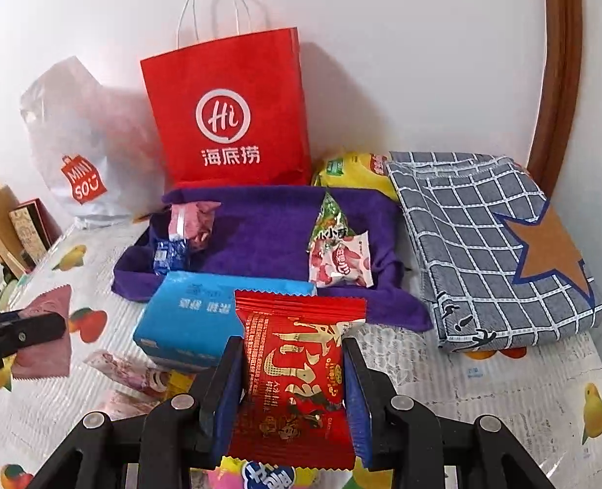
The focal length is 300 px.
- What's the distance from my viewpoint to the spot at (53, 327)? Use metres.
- Roughly 0.144 metres
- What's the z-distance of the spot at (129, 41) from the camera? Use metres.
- Roughly 0.392 metres
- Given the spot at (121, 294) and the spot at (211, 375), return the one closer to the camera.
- The spot at (211, 375)
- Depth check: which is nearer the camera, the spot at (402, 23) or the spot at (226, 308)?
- The spot at (226, 308)
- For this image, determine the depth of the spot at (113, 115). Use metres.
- Roughly 0.395 metres
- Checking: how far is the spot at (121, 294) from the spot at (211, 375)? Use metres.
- Roughly 0.326 metres
